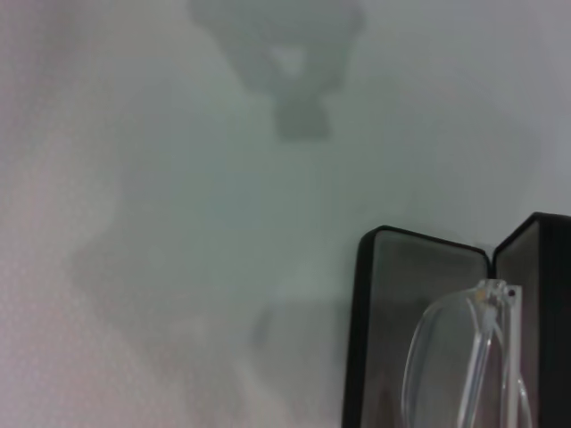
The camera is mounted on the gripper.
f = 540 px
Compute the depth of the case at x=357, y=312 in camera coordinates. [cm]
Roughly 24.8 cm.
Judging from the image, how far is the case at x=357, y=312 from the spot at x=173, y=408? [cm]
Roughly 8.9 cm in a straight line.
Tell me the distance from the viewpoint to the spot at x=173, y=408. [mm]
219 mm from the camera.
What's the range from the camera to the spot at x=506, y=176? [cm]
The spot at x=506, y=176 sits about 31.5 cm away.
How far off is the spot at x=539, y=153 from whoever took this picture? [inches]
It's 12.9 in away.
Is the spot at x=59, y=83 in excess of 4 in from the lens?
yes
